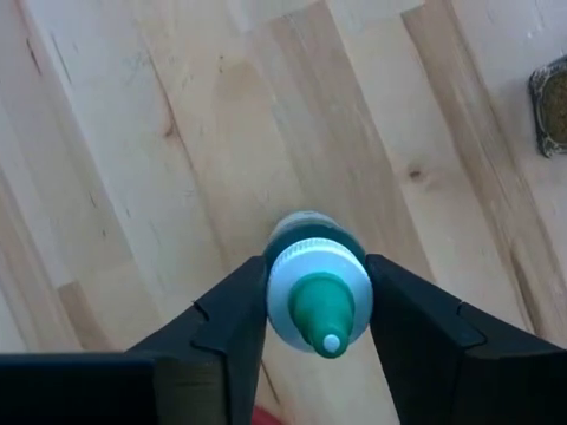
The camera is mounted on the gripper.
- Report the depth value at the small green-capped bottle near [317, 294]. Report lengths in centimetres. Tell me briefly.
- Depth: 8.7 centimeters.
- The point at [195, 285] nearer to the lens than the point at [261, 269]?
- No
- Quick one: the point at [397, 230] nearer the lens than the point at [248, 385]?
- No
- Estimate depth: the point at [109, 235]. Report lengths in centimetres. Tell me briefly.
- The depth is 19.3 centimeters.
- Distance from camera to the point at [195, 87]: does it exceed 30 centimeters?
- No
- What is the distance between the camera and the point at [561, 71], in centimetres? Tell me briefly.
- 15.7 centimeters.
